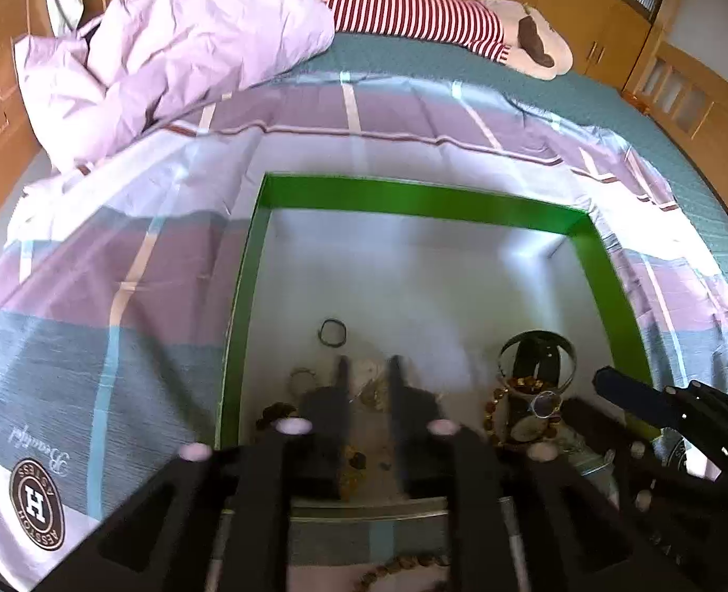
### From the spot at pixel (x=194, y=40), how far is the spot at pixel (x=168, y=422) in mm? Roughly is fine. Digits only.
491

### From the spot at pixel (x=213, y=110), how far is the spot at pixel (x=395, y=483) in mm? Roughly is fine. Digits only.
455

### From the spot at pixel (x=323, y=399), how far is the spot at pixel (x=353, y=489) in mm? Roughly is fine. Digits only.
119

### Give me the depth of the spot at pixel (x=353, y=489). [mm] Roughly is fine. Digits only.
174

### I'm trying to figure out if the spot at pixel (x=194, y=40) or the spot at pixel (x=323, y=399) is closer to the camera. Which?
spot at pixel (x=323, y=399)

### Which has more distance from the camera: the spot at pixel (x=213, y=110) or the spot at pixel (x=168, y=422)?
spot at pixel (x=213, y=110)

